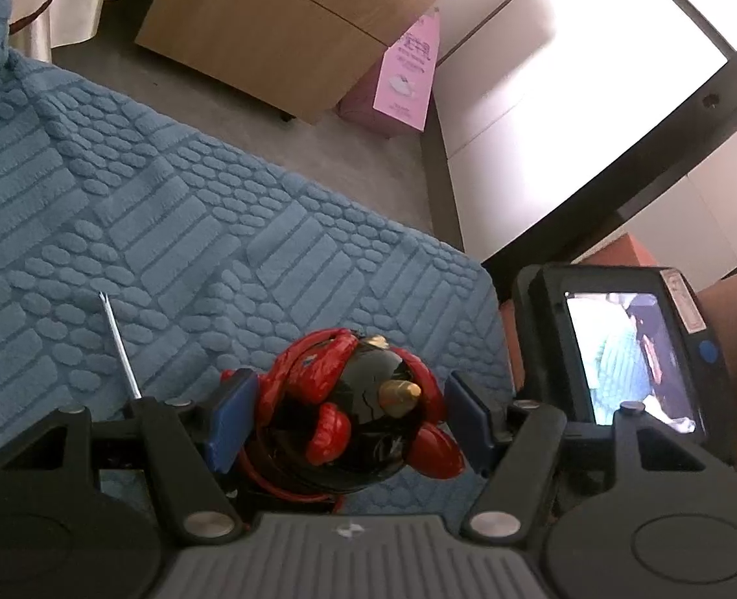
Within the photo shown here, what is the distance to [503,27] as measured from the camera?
3.435ft

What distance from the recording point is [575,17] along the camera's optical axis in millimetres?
861

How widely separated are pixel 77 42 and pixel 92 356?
1.564ft

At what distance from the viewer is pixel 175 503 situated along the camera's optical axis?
6.4 centimetres

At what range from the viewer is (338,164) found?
3.178 feet

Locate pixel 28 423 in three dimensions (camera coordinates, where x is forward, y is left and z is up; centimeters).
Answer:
(14.3, 12.5, -4.9)

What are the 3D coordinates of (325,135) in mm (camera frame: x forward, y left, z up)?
(982, 90, 348)

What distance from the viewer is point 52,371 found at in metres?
0.157

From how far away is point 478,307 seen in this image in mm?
340

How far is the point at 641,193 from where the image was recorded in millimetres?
297

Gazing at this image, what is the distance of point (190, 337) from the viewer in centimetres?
19.9

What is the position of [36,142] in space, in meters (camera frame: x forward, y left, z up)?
(0.182, 0.159, 0.072)

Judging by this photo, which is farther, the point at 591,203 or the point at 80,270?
the point at 591,203

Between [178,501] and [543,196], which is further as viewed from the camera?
[543,196]

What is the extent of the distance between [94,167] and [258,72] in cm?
68.9

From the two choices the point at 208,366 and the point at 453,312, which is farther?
the point at 453,312

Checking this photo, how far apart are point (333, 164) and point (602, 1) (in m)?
0.698

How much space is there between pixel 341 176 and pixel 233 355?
2.623 feet

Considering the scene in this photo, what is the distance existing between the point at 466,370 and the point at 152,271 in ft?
0.656

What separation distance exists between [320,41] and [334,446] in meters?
0.789

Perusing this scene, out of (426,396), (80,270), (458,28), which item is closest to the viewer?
(426,396)

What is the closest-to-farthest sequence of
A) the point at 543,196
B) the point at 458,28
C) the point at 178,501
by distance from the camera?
the point at 178,501
the point at 543,196
the point at 458,28

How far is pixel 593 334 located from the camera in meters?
0.203
